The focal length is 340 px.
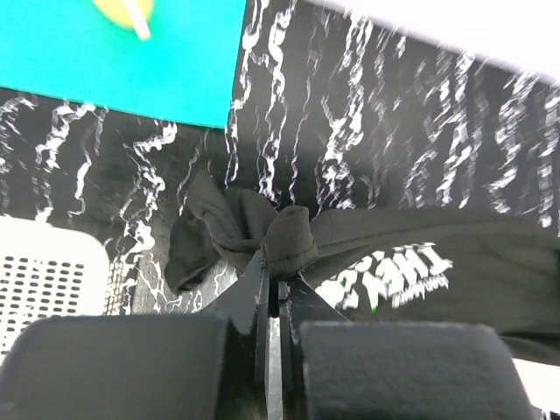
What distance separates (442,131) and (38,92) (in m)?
0.619

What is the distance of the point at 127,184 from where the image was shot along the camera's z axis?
461mm

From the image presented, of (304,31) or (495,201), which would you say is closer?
(304,31)

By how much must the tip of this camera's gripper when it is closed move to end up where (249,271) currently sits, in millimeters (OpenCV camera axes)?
(-9, 1, -33)

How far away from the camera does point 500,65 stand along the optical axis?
63.7 centimetres

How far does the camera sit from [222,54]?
0.487m

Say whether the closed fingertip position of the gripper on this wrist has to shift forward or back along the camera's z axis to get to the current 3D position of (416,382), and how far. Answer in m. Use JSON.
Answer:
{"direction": "back", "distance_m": 0.116}

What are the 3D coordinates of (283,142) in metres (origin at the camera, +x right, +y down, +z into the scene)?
(0.003, -0.108, 0.521)

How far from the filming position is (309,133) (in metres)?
0.533

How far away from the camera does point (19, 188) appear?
427mm

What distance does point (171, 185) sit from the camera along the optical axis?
47.6 cm

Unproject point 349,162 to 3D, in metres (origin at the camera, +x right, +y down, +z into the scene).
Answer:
(0.110, -0.082, 0.549)

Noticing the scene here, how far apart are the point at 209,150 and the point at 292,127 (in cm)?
13.3

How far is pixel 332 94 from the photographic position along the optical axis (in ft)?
1.790

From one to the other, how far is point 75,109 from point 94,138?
0.144 feet

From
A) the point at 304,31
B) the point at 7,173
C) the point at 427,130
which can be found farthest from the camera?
the point at 427,130

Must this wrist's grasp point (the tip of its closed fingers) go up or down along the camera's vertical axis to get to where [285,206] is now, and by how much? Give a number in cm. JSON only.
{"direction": "up", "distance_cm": 3.0}

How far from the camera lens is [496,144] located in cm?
63.0

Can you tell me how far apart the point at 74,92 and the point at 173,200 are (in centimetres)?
19.0

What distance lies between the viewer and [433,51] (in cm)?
60.0

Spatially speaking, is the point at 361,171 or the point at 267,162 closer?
the point at 267,162

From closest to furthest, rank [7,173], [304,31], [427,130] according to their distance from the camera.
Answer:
[7,173], [304,31], [427,130]

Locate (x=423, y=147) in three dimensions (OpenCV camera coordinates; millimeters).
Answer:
(247, -114, 588)

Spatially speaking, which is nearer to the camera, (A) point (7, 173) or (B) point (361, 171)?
(A) point (7, 173)

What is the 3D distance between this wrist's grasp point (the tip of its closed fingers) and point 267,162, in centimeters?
37.7

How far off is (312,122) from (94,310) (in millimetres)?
408

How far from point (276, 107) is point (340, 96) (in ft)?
0.365
